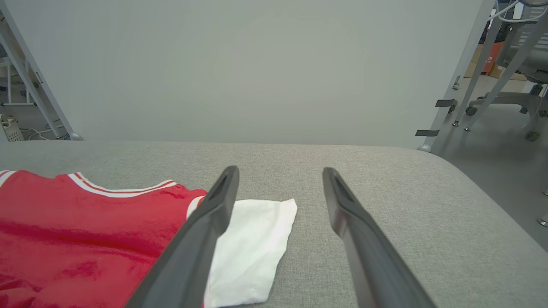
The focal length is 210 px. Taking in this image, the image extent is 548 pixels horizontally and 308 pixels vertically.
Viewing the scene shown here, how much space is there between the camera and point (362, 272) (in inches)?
2.49

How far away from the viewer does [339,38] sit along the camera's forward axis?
0.495 m

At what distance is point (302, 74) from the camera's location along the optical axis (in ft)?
1.804

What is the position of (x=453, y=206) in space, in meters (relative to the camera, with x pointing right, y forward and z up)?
(0.245, 0.278, -0.073)

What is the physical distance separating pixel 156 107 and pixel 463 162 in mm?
1438

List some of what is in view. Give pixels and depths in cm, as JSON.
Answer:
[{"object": "pale wall", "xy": [256, 63], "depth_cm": 54.3}]

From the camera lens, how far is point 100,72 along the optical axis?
58.8 centimetres

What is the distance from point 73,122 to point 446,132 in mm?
1915

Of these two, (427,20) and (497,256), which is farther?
(427,20)

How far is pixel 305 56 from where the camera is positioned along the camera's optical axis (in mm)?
523

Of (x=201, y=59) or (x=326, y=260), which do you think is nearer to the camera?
(x=326, y=260)

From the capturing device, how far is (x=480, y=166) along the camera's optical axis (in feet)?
3.426

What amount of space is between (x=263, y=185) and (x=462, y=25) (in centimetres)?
57.7

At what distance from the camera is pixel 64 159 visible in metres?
0.361

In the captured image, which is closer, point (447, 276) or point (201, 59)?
point (447, 276)

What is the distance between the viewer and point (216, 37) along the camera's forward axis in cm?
51.3

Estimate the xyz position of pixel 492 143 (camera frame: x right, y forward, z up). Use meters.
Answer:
(1.312, 1.203, 0.056)

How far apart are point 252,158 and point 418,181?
266 millimetres
